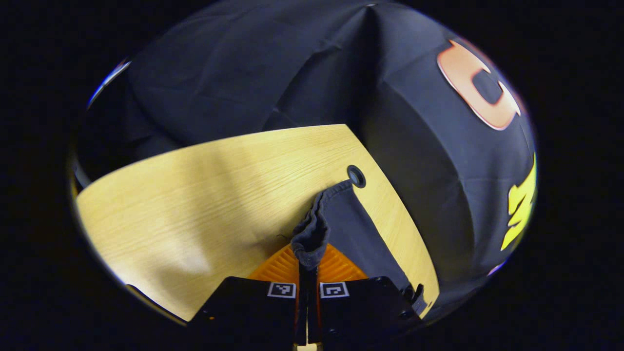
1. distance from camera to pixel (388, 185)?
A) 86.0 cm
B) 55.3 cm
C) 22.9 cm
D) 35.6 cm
D
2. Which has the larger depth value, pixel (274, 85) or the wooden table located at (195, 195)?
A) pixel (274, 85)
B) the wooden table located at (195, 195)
A
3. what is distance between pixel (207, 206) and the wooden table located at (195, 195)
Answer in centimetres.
1.9 cm
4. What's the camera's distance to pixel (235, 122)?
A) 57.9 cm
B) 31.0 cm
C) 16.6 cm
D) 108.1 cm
B
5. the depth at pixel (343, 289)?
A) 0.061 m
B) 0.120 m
A
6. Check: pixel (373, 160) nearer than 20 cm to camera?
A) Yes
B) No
B
